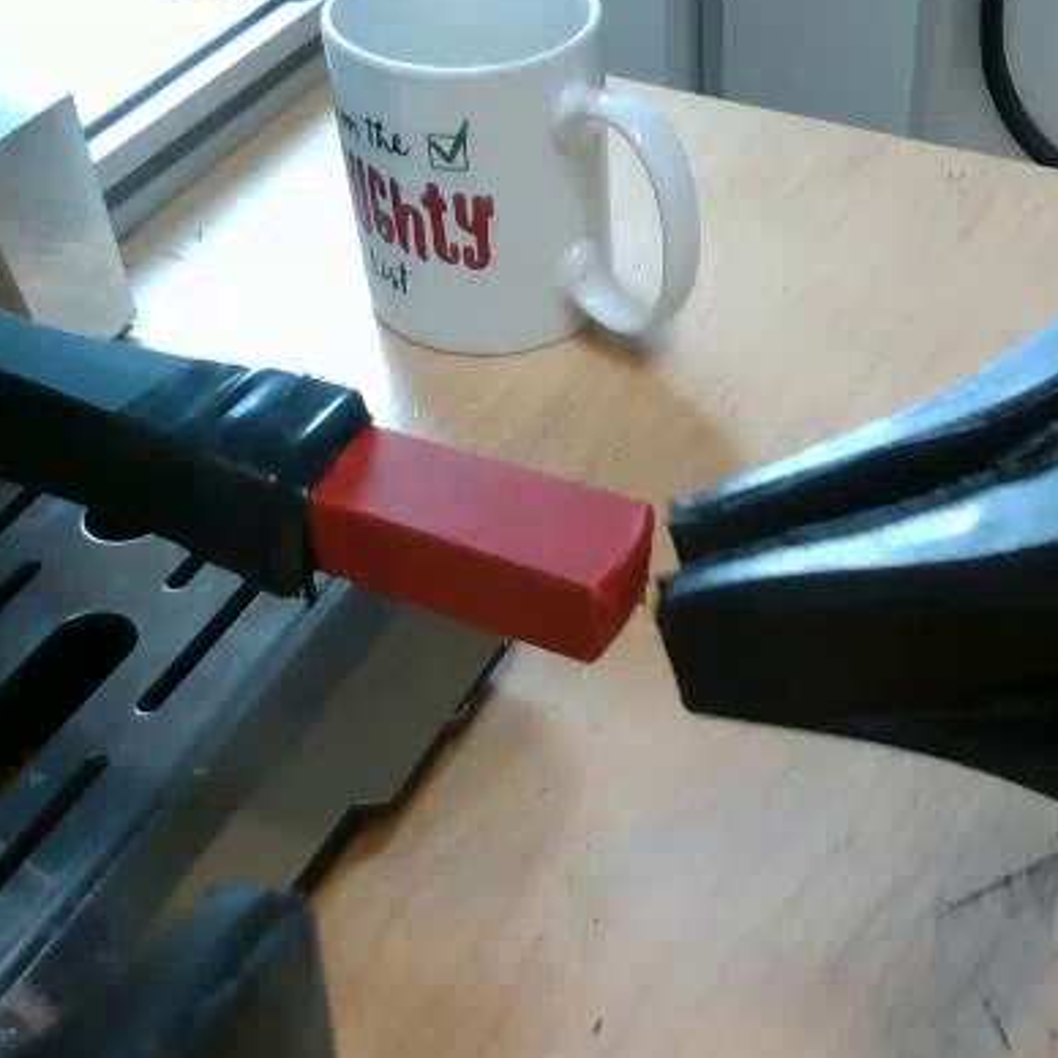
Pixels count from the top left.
**Question:** If a robot asked for the leftmost of the white mug at x=464, y=143 and the metal frame rail at x=203, y=72 picked the white mug at x=464, y=143, did it make a mistake?
A: no
B: yes
**Answer:** B: yes

**Question:** Making a collage where they overlap and the real depth order is kept, which of the metal frame rail at x=203, y=72 or the red block at x=478, y=538 goes in front?
A: the metal frame rail
B: the red block
**Answer:** B: the red block

**Question:** Sweeping sideways from the photo's centre, which direction gets you to the edge without ever passing the metal frame rail at x=203, y=72, left or right?
A: right
B: left
**Answer:** A: right

